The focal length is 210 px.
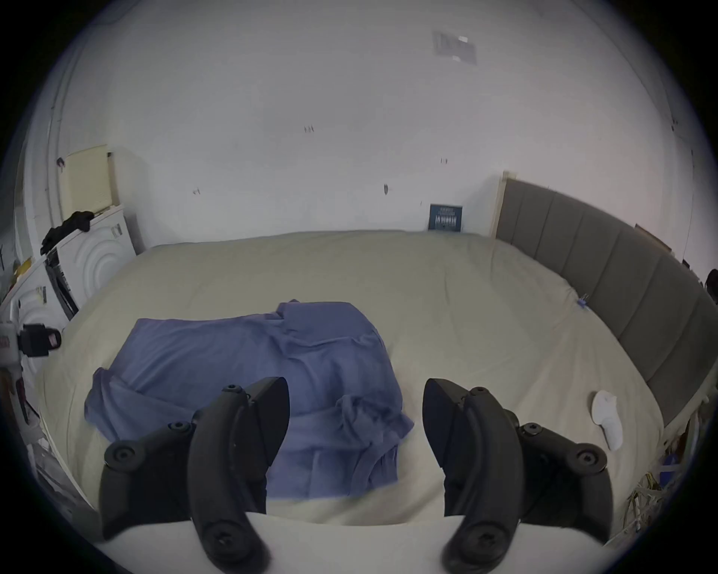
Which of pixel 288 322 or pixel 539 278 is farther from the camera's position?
pixel 539 278

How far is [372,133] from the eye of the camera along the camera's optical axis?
75.8cm

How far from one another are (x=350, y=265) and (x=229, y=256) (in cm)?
47.6

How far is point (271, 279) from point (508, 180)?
1078 mm

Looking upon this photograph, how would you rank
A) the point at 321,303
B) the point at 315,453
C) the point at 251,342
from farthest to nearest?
the point at 321,303, the point at 251,342, the point at 315,453

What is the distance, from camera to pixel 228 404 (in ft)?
0.209

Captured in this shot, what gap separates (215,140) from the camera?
2.318 ft

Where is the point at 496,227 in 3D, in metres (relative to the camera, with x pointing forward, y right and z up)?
(0.913, 0.697, 0.305)

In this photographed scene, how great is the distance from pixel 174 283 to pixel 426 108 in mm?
1213

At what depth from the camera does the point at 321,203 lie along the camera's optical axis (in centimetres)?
91.7

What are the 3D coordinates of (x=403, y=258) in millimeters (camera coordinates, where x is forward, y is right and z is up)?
(662, 140, 94)

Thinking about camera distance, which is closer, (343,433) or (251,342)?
(343,433)

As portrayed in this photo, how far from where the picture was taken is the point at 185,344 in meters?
0.330

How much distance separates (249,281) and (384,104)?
0.880 meters

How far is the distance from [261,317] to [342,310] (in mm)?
154

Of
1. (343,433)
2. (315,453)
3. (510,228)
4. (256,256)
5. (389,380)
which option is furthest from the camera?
(510,228)

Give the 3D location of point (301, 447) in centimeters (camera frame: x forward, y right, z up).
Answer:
(20.6, -7.0, -19.5)

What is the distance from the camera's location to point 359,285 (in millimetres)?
529

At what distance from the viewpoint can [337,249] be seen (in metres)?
0.720

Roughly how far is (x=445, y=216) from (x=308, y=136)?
0.742 metres

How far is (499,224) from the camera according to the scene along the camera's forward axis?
86.3 centimetres

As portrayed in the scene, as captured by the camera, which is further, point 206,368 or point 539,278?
point 539,278

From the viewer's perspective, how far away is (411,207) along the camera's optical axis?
0.941 metres
